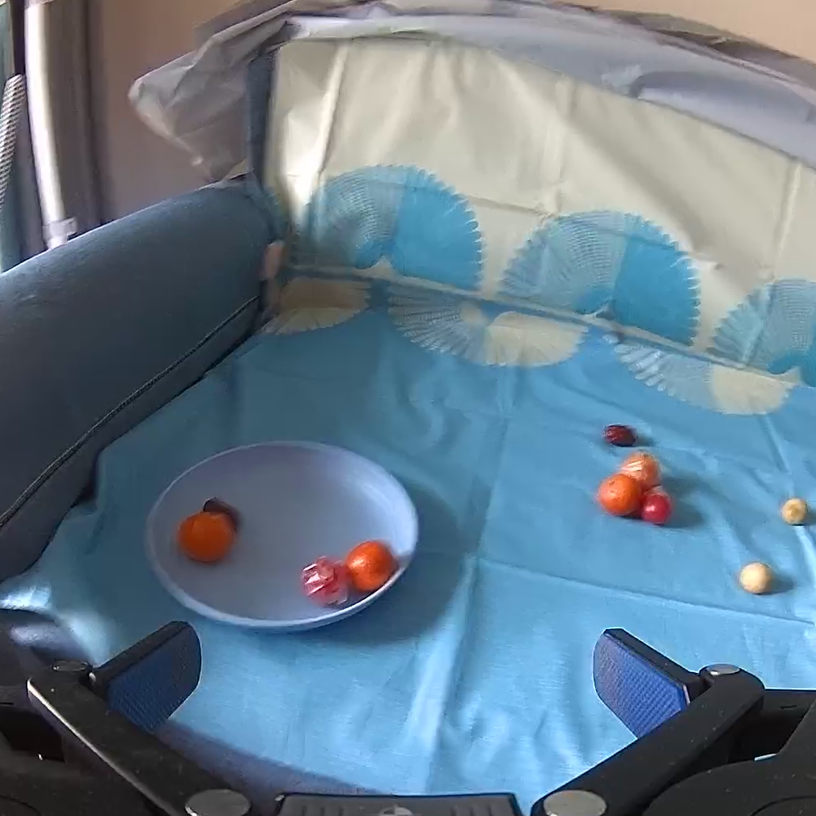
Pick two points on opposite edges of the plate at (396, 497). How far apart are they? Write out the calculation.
True size ≈ 19.7 cm
Edges: (145, 536), (418, 536)
Size in the image = 418 − 145 = 273 px
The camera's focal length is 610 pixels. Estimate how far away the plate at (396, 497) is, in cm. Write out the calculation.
Distance from the camera = focal length × true size / size in the image = 610 × 19.7 / 273 = 44.0 cm
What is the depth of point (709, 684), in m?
0.086
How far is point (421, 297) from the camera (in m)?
0.787
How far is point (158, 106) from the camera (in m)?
0.697
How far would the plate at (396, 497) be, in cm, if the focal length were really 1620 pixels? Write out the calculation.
Distance from the camera = focal length × true size / size in the image = 1620 × 19.7 / 273 = 116.9 cm
